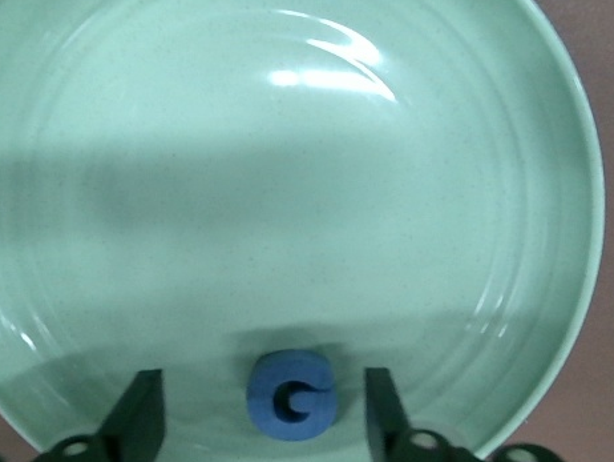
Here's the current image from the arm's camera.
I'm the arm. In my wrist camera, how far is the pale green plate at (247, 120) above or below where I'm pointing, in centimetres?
8.5 cm up
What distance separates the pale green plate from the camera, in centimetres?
16.3 cm
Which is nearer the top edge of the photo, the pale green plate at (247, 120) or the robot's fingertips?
the pale green plate at (247, 120)
